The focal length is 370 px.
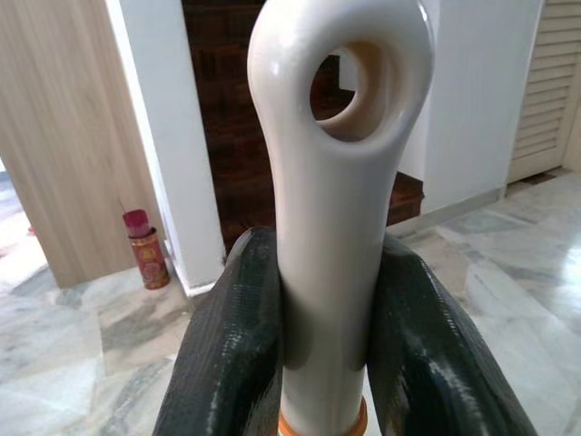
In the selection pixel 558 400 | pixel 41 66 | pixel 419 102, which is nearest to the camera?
pixel 419 102

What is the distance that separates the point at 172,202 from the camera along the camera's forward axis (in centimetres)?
104.0

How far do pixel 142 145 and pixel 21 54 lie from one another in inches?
16.48

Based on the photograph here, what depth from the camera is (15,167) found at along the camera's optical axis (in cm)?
121.0

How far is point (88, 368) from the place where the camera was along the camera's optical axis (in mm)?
1059

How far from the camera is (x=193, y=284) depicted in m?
1.20

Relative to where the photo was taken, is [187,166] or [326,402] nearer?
[326,402]

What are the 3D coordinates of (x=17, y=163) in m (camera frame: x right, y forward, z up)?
(-0.895, 1.206, 0.175)

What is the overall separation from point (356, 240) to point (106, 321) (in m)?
1.38

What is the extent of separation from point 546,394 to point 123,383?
1.07 m

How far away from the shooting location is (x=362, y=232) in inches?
2.54

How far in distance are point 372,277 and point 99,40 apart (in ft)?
4.52

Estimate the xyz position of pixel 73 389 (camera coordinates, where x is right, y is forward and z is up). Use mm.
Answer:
(-594, 1003, -468)

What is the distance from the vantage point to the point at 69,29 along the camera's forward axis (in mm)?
1120

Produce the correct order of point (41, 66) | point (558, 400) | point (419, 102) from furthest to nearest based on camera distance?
1. point (41, 66)
2. point (558, 400)
3. point (419, 102)

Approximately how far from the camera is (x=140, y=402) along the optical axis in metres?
0.95

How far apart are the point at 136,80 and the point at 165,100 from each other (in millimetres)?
78

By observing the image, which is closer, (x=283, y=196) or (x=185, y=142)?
(x=283, y=196)

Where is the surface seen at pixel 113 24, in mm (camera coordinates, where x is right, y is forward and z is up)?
(-511, 1059, 552)

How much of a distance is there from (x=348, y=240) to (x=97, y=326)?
137.1cm

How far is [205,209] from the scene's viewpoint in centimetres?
109.3

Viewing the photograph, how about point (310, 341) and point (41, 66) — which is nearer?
point (310, 341)

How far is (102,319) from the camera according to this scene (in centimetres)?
124.8
